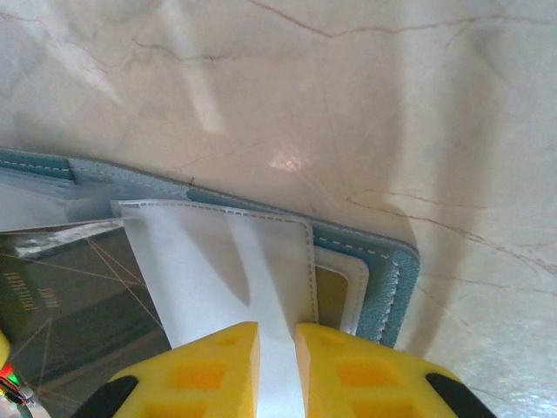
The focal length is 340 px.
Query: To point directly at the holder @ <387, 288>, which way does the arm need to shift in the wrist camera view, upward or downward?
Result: up
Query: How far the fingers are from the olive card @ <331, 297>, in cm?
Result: about 2.2 centimeters
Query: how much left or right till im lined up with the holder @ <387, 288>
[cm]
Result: 2.4 centimeters to the right
